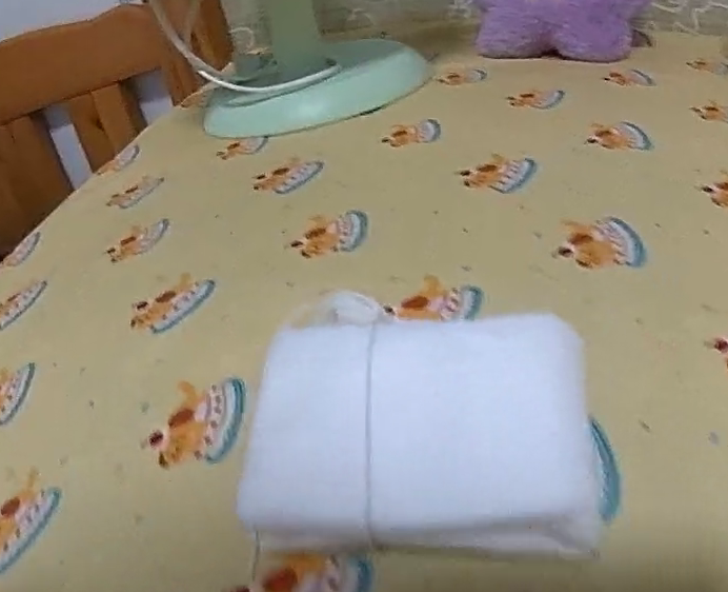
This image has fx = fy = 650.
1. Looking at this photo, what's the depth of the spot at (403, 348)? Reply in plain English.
In this image, the depth of the spot at (403, 348) is roughly 0.174 m.
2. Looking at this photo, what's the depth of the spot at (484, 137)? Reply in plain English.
In this image, the depth of the spot at (484, 137) is roughly 0.356 m.
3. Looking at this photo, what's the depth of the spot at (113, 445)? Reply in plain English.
In this image, the depth of the spot at (113, 445) is roughly 0.214 m.
